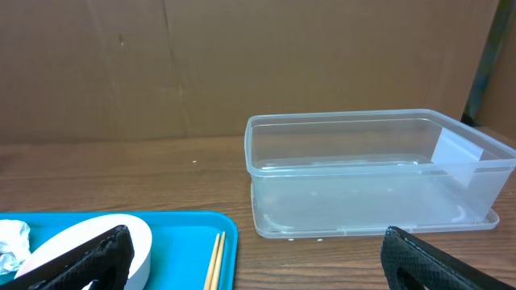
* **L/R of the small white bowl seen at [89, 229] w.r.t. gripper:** left
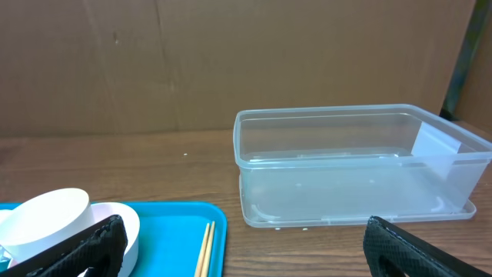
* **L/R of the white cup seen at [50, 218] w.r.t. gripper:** left
